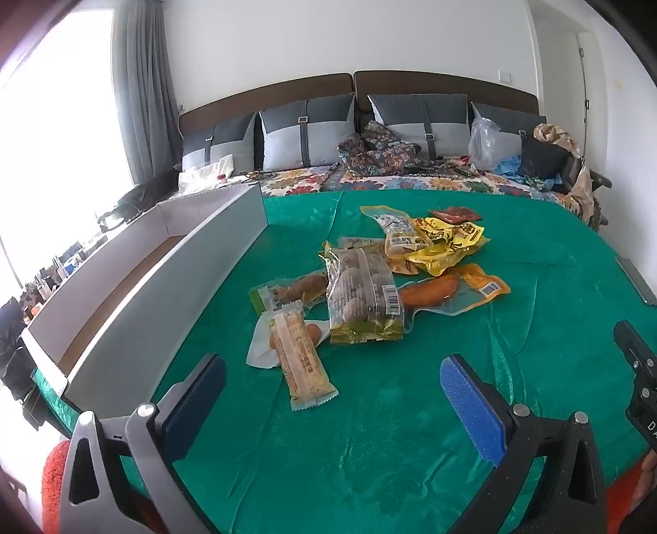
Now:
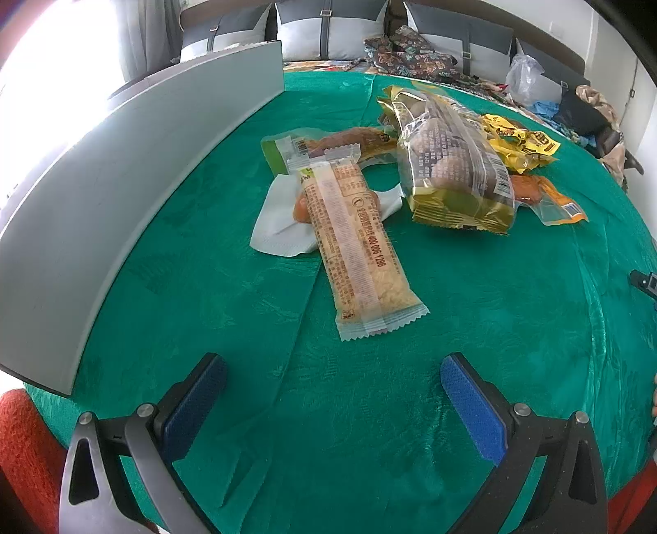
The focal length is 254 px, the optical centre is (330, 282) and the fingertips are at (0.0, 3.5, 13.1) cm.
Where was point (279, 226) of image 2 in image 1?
[261, 351]
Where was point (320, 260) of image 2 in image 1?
[282, 370]
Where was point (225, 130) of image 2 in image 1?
[225, 271]
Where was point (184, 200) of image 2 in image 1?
[204, 330]
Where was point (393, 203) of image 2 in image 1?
[326, 332]
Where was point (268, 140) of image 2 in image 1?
[253, 290]
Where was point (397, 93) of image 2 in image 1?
[327, 250]
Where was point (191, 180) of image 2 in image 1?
[206, 315]
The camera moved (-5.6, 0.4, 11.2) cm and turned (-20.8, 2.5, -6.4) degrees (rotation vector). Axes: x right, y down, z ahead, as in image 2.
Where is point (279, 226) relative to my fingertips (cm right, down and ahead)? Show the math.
Same point in image 1: (261, 351)
Lens distortion: too large to triangulate
Depth by eye: about 14.9 cm
Right of the camera: about -3.1 cm
Down from the camera: about -3.4 cm
Offset = (right, down, depth) - fingertips = (-3.1, -3.4, 14.9) - (0.0, 3.5, 13.1) = (-3.1, -6.9, 1.8) cm
Would closing now pinch that exact spot? no
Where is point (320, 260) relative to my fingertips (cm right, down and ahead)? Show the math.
Same point in image 1: (282, 370)
Lens distortion: too large to triangulate
Depth by eye: about 14.1 cm
Right of the camera = (x - centre x) * depth / focal length = (320 - 330) * 14.1 / 254 = -0.6 cm
Down from the camera = (y - centre y) * depth / focal length = (260 - 282) * 14.1 / 254 = -1.2 cm
Offset = (right, down, depth) - fingertips = (-0.6, -1.2, 14.1) - (0.0, 3.5, 13.1) = (-0.6, -4.7, 1.0) cm
Would closing now pinch that exact spot? no
